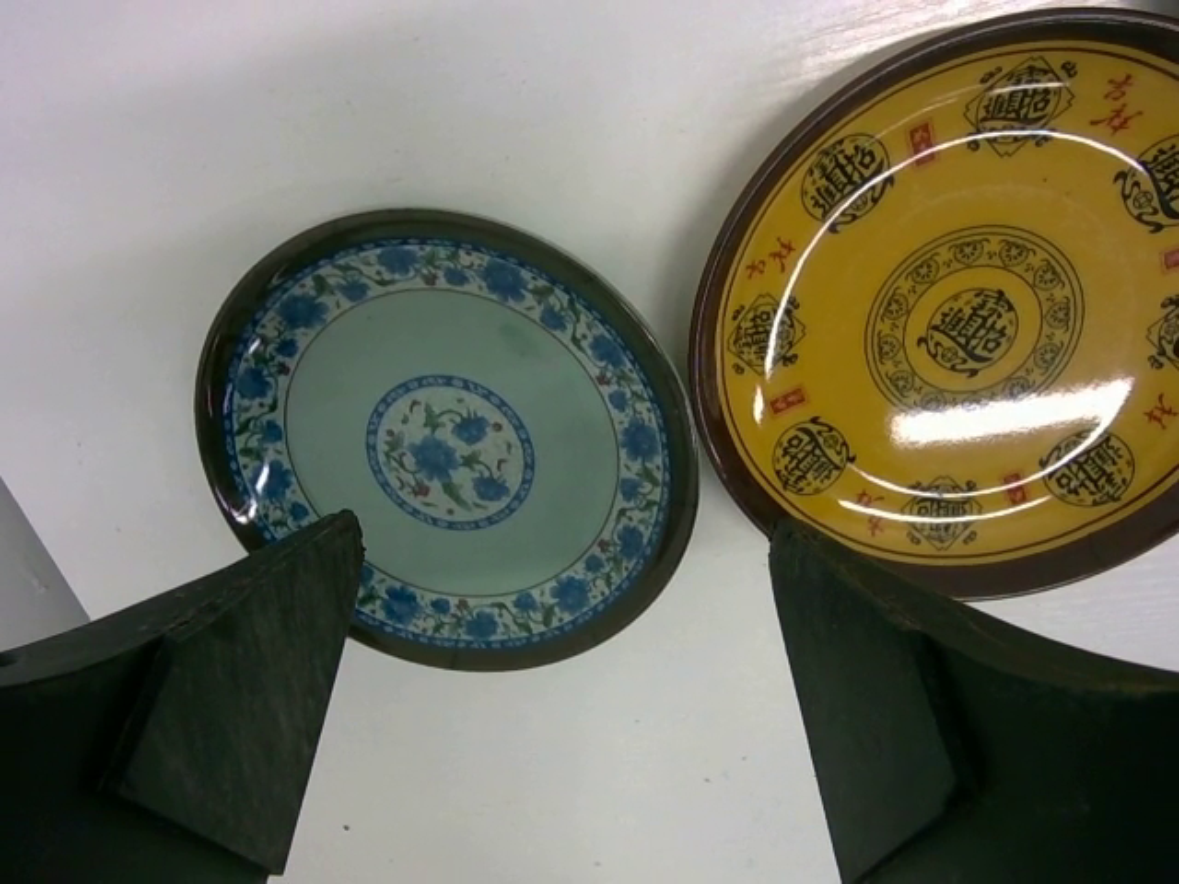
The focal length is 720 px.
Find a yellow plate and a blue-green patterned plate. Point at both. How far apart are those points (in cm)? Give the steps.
Yellow plate: pixel (934, 332), depth: about 19.4 cm
Blue-green patterned plate: pixel (424, 372), depth: about 21.3 cm
Offset across the image: about 14.2 cm
Depth offset = 21.3 - 19.4 = 1.9 cm
Straight-line distance = sqrt(offset across the image^2 + depth offset^2) = sqrt(14.2^2 + 1.9^2) = 14.3 cm
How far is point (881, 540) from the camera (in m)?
0.21
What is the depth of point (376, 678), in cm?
28.1
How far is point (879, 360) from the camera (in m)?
0.20
